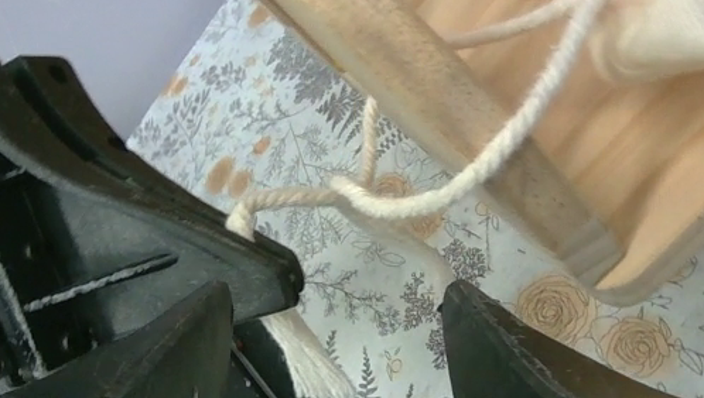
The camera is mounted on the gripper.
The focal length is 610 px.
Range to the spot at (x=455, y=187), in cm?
14.1 cm.
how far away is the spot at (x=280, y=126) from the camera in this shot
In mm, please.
535 mm.
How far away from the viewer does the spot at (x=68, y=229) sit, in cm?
18.2 cm.
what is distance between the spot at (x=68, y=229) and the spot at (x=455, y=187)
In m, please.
0.117 m.
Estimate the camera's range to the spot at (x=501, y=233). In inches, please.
13.1 in.
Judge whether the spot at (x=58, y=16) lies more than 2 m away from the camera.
No.
